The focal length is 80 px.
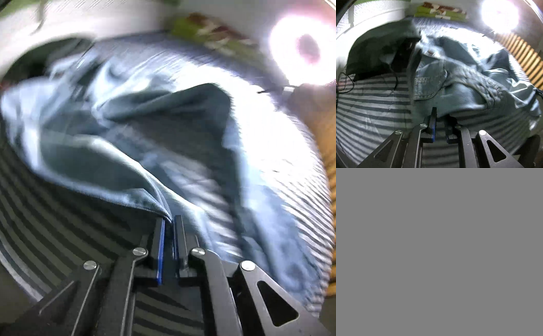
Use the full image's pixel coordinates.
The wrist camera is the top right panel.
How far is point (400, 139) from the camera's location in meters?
0.054

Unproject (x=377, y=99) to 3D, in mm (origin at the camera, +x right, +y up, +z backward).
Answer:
(-152, -35, -156)

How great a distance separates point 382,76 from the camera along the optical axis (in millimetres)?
193

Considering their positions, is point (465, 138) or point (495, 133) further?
point (495, 133)

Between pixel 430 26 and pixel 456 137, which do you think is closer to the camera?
pixel 456 137

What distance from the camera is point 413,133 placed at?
62mm

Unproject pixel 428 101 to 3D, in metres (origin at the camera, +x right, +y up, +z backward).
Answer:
(-0.017, -0.028, -0.125)

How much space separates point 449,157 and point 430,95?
0.127m

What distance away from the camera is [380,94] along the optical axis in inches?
6.45

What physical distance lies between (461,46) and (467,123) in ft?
0.771

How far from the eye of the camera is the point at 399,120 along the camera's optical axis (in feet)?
0.457

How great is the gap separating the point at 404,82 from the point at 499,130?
27.9cm

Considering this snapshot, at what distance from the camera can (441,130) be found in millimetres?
139

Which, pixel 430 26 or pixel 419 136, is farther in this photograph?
pixel 430 26

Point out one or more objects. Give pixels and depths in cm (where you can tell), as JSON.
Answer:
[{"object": "striped bedsheet", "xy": [373, 104], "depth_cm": 14.6}, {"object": "dark garment", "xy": [373, 54], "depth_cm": 13.4}, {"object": "thin black cable", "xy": [346, 84]}]

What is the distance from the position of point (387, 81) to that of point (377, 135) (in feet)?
0.458

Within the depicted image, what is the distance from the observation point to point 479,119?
6.39 inches

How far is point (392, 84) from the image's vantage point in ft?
0.612
